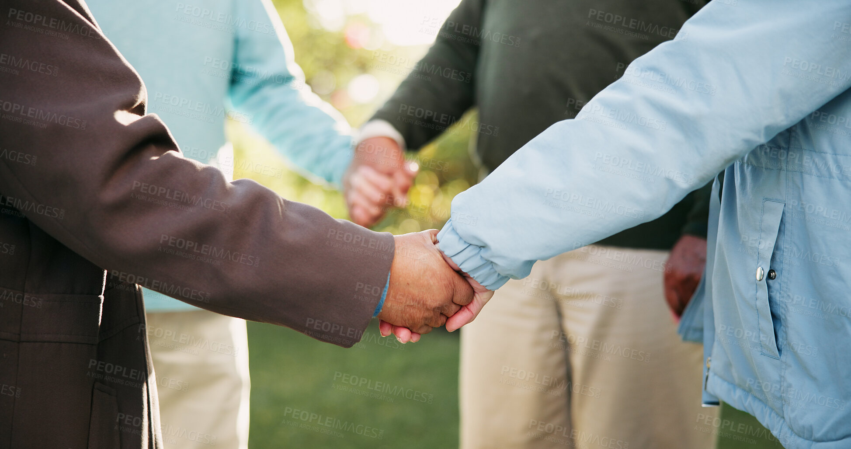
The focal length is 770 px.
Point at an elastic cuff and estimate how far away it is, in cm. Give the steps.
Location: (469, 258)
Edges: (440, 231), (500, 286)
Size in the image = √((500 - 440)² + (286 - 231)²) = 81 px
Real size ≈ 8.5 cm
Depth = focal length × real size / size in the image = 770 × 8.5 / 81 = 80.8 cm
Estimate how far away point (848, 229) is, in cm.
65.8
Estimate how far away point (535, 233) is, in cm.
74.2
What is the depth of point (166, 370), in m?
0.97
